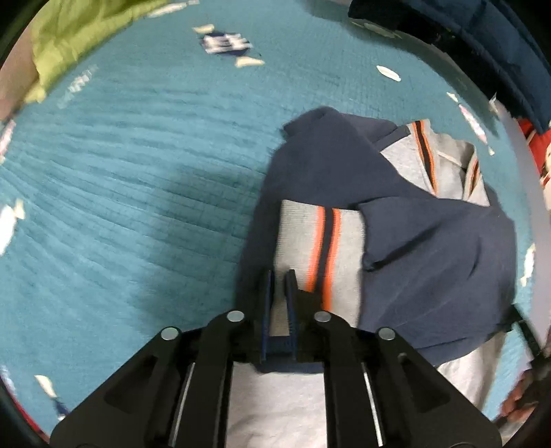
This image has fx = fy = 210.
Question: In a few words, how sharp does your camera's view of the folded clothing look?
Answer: Slightly soft, but clear enough

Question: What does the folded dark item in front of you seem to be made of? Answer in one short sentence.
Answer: It seems to be made of soft fabric.

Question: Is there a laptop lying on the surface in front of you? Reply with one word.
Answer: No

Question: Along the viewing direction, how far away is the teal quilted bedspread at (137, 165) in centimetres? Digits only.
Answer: 15.0

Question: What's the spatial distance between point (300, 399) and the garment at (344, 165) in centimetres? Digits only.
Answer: 17.4

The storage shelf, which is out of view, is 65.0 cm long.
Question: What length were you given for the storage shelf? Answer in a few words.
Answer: 65.0 cm

